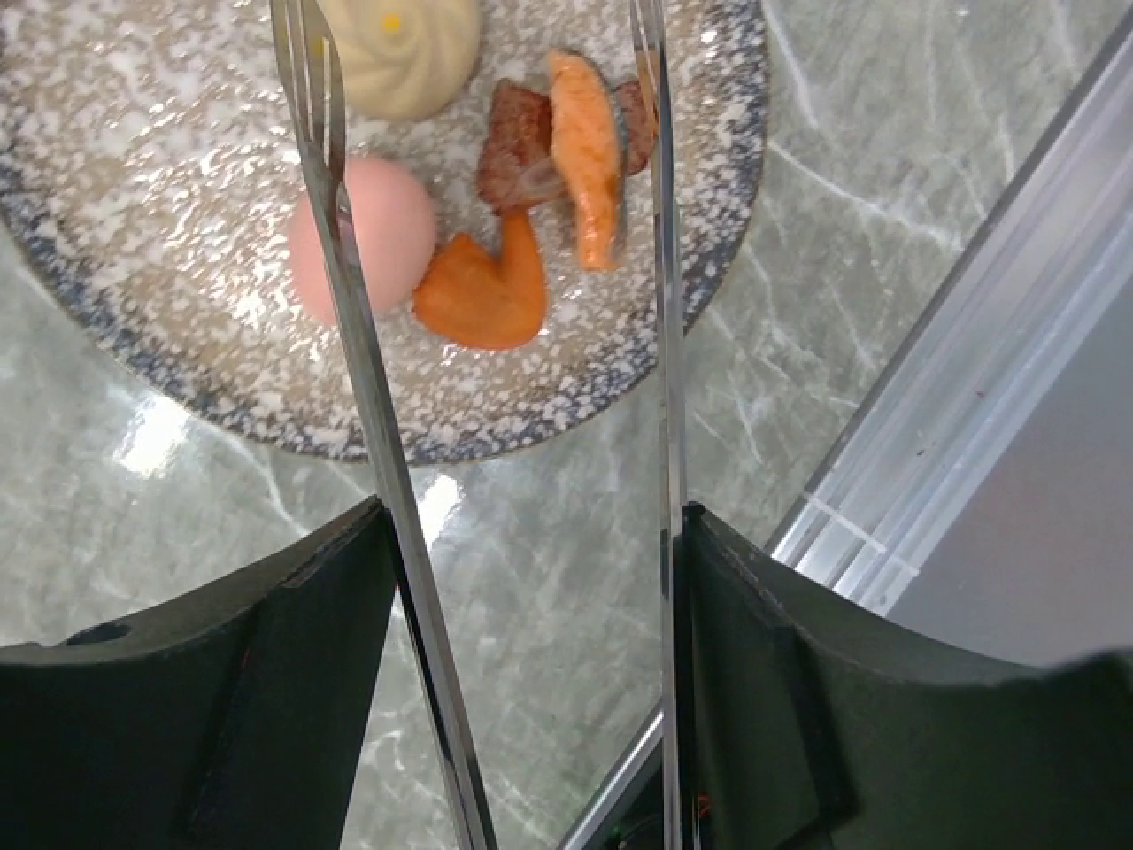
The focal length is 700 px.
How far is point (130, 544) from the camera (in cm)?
27.9
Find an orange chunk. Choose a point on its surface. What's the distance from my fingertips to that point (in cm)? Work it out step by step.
Where the fingertips would meet: at (536, 512), depth ~ 14.9 cm
Orange chunk: at (585, 124), depth ~ 24.2 cm
Forward = object depth - fingertip depth = 24.2 - 14.9 = 9.3 cm
Right of the fingertips ~ 1.3 cm
Down from the fingertips ~ -12.4 cm
Distance = sqrt(forward**2 + right**2 + down**2) = sqrt(9.3**2 + 1.3**2 + (-12.4)**2) = 15.6 cm
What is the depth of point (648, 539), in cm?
33.9
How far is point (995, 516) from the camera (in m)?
0.39
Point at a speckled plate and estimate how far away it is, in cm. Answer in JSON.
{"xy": [151, 181], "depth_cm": 23.8}
